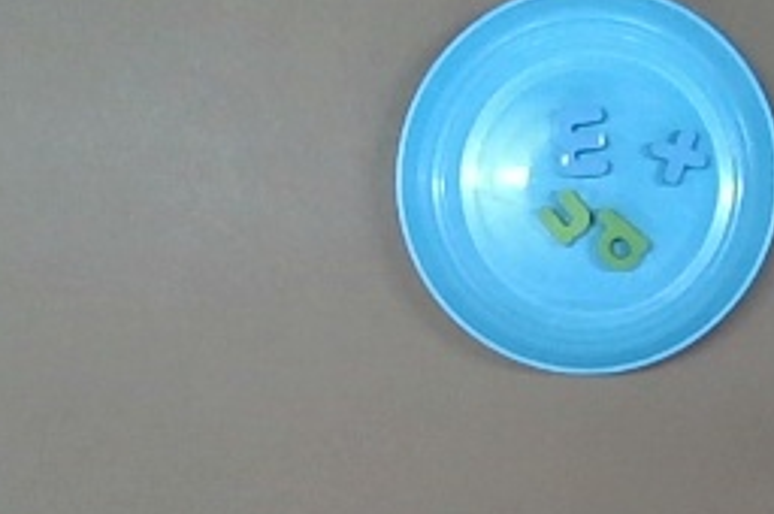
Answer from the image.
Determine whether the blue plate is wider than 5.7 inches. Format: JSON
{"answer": true}
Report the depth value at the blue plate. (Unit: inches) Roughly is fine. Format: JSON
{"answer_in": 25}
